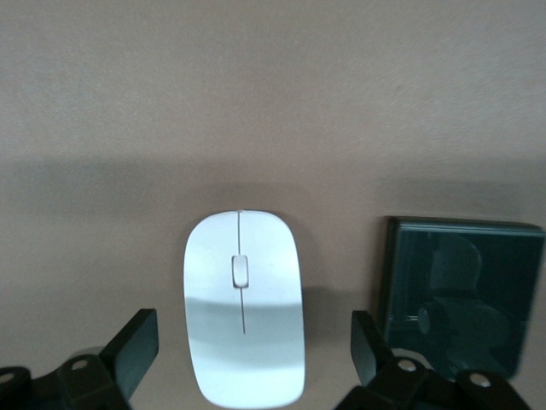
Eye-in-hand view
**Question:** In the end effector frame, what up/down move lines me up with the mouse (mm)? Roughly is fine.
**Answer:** Estimate: 18 millimeters up.

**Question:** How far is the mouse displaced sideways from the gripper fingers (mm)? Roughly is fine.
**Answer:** Should be 4 millimeters left.

